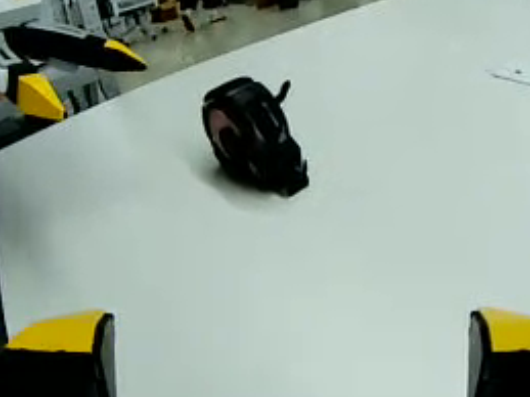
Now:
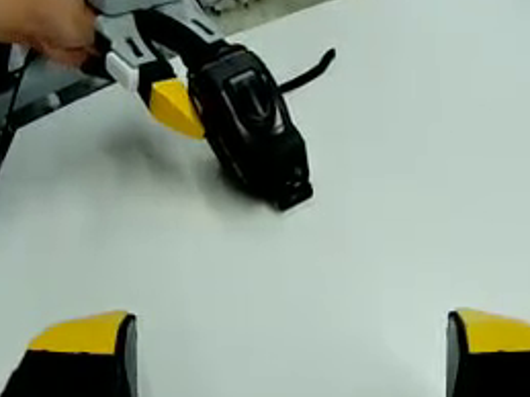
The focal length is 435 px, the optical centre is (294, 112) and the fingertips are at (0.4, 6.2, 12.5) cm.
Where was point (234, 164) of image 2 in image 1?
[248, 164]
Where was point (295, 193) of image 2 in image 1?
[298, 183]
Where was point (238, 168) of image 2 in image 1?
[253, 167]
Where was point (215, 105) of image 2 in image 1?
[238, 120]
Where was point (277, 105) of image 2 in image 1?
[281, 123]
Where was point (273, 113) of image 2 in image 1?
[281, 124]
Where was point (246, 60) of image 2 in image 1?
[252, 86]
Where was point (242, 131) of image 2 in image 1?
[260, 139]
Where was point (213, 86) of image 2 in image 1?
[236, 106]
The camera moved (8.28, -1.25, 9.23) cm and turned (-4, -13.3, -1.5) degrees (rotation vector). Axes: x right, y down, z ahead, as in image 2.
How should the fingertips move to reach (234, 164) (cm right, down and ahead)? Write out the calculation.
Match in image 1: (248, 164)
Lens distortion: small
Without the rotation = (248, 164) rotated by (4, 13.3, 1.5) degrees = (348, 133)
Shift in x = 348 − 234 = 114 px
Pixels from centre = 348 − 294 = 54 px
Depth = (focal length × move right − pixels from centre × move ahead) / shift = (435 × 8.28 − 54 × 9.23) / 114 = (3601.8 − 498.42) / 114 = 3103.38 / 114 = 27.2 cm
Right of the camera = (x − centre x) × depth / focal length = (234 − 294) × 27.2 / 435 = -3.8 cm
Down from the camera = (y − centre y) × depth / focal length = (164 − 112) × 27.2 / 435 = 3.3 cm
Offset = (right, down, depth) − fingertips = (-3.8, 3.3, 27.2) − (0.4, 6.2, 12.5) = (-4.2, -2.9, 14.7) cm
Would closing now pinch that exact spot? no
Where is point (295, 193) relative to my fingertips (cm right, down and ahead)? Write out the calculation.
Match in image 1: (298, 183)
Lens distortion: small
Without the rotation = (298, 183) rotated by (4, 13.3, 1.5) degrees = (399, 155)
Shift in x = 399 − 295 = 104 px
Pixels from centre = 399 − 294 = 105 px
Depth = (focal length × move right − pixels from centre × move ahead) / shift = (435 × 8.28 − 105 × 9.23) / 104 = (3601.8 − 969.15) / 104 = 2632.65 / 104 = 25.3 cm
Right of the camera = (x − centre x) × depth / focal length = (295 − 294) × 25.3 / 435 = 0.1 cm
Down from the camera = (y − centre y) × depth / focal length = (193 − 112) × 25.3 / 435 = 4.7 cm
Offset = (right, down, depth) − fingertips = (0.1, 4.7, 25.3) − (0.4, 6.2, 12.5) = (-0.3, -1.5, 12.8) cm
Would closing now pinch that exact spot? no
